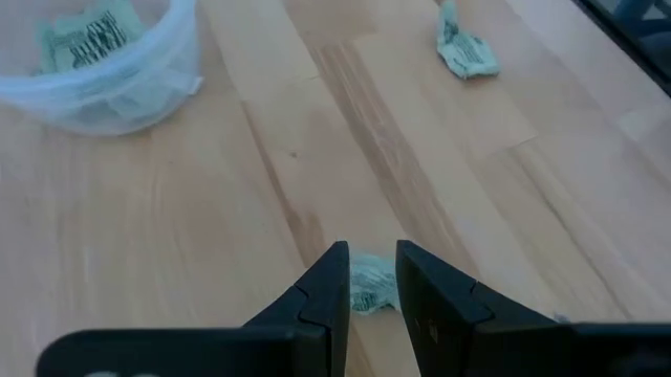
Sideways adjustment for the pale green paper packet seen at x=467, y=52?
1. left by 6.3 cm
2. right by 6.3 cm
2. right by 6.3 cm
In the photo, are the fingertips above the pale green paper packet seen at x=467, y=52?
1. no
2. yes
1. no
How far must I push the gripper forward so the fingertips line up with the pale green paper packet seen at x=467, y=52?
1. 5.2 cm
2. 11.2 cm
2. 11.2 cm
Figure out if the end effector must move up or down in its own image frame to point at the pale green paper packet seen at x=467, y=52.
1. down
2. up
2. up
